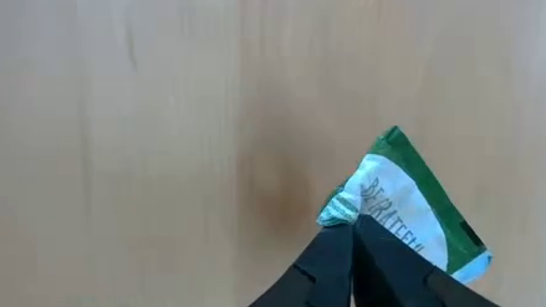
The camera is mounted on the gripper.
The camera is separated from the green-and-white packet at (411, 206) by 11.5cm.
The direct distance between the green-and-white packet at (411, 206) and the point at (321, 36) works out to 6.3cm.
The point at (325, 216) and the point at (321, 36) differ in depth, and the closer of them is the point at (325, 216).
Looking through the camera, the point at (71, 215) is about 13.3cm away.
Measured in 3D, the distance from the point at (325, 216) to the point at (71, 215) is 8.4cm.
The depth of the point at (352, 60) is 13.6cm.
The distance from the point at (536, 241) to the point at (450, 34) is 8.7cm.
